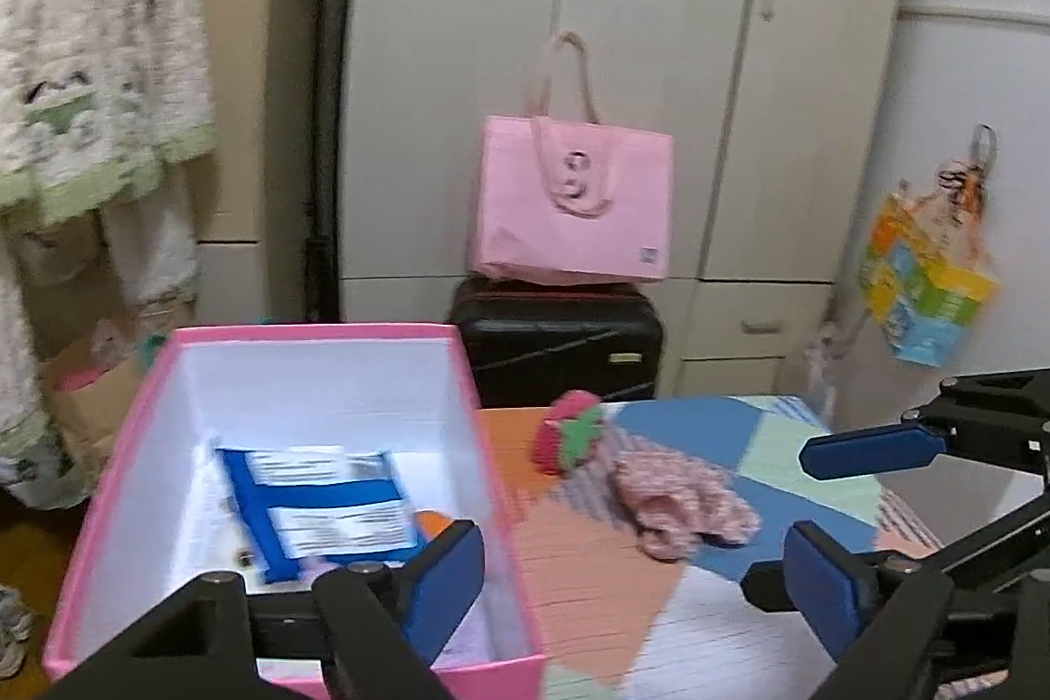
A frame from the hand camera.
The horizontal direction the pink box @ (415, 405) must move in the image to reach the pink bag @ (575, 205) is right.
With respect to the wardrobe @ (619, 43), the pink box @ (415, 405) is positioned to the left in the frame.
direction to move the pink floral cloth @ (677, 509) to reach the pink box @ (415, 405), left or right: left
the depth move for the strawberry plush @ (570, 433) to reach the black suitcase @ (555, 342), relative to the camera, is farther
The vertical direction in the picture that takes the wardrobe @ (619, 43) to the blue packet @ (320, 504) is down.
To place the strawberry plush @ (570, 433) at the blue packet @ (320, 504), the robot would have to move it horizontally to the left in the image.
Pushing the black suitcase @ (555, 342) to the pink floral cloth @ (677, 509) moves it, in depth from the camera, closer
